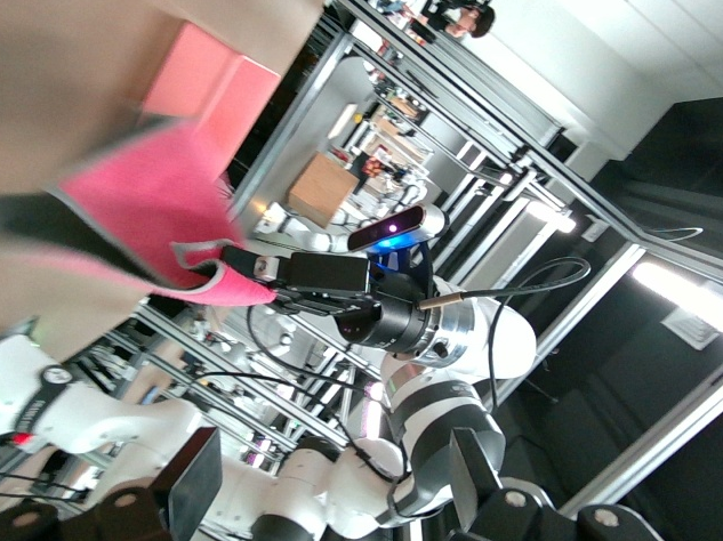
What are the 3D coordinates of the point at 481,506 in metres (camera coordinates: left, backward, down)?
(-0.031, -0.113, 0.061)

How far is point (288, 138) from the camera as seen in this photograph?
5.568 ft

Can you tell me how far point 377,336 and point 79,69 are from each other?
1.707ft

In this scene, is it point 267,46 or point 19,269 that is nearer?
point 19,269

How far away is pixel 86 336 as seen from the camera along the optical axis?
1165 mm

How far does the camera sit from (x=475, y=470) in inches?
4.82

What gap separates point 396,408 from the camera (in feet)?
1.584

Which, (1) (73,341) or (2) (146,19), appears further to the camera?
(1) (73,341)

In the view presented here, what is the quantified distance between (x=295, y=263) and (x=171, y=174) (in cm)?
14.6

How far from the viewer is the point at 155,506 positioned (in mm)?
105

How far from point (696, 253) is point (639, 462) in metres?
0.534

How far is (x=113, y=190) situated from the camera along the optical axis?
1.166 ft

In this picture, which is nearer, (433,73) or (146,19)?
(146,19)

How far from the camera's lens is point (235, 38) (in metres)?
0.896

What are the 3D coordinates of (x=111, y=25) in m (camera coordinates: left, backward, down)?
(0.320, -0.568, -0.314)

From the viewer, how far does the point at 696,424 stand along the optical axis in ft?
2.702

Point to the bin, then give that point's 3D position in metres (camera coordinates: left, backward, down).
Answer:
(213, 82), at (0.237, -0.707, -0.300)

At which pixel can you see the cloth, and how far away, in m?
[146, 208], 0.369 m

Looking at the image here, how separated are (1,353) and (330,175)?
184.8 cm
